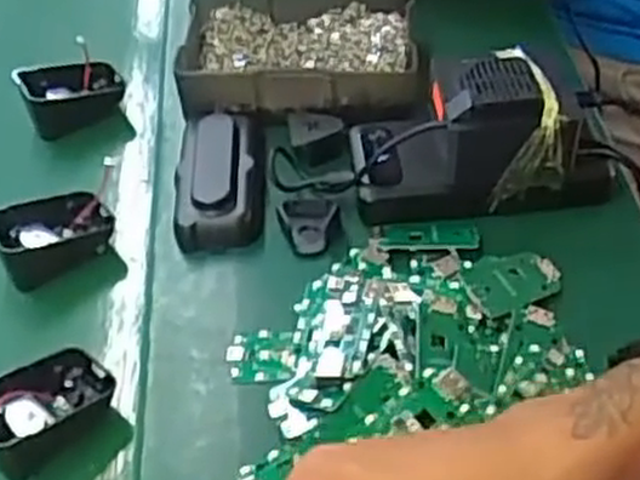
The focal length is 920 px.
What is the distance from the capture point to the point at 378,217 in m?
0.553

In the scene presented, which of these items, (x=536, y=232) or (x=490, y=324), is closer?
(x=490, y=324)

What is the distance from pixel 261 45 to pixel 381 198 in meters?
0.194

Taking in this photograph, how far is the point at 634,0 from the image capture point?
781 mm

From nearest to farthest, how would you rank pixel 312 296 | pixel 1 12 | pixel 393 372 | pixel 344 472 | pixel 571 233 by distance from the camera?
pixel 344 472, pixel 393 372, pixel 312 296, pixel 571 233, pixel 1 12

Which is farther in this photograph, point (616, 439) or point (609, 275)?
point (609, 275)

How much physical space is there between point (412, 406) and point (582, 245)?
0.589ft

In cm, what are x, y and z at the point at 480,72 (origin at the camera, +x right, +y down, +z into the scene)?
(9.1, -9.5, 52.0)

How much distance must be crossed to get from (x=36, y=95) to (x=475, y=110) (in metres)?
0.311

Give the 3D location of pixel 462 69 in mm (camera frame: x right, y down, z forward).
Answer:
(84, -100, 540)

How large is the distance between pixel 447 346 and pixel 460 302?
2.7 centimetres

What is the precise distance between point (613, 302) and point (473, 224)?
3.84 inches

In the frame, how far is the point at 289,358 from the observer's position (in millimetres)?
486

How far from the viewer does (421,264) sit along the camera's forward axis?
525mm

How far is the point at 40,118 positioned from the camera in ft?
2.091

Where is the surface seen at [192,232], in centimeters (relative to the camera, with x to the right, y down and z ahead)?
(-7.5, -0.5, 54.6)

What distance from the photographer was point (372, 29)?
0.659 meters

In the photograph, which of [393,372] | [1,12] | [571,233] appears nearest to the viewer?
[393,372]

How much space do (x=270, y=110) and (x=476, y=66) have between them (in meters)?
0.156

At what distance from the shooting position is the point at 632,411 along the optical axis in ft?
1.155

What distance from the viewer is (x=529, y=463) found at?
335mm

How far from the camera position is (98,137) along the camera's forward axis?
2.202 feet

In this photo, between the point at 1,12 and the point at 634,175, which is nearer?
the point at 634,175
